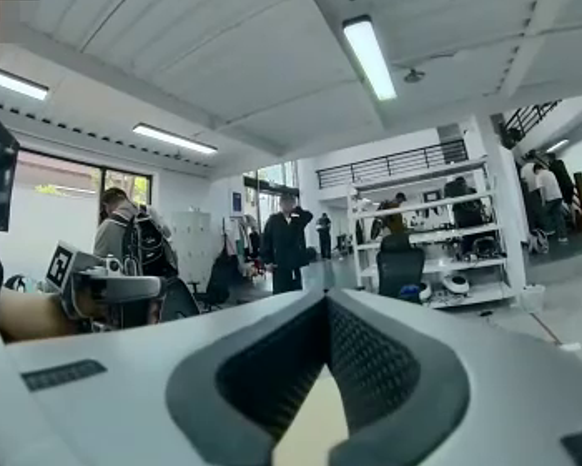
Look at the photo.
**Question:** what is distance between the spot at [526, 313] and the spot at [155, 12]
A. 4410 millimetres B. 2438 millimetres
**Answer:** A

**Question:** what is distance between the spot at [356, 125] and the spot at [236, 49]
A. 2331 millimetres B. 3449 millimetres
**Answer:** A

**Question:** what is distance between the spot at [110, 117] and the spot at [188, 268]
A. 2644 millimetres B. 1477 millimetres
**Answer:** A

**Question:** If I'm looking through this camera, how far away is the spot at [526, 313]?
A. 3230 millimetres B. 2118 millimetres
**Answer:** B

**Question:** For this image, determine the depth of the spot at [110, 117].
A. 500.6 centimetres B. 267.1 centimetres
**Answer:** B

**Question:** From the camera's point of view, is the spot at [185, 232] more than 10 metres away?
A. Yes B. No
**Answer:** B

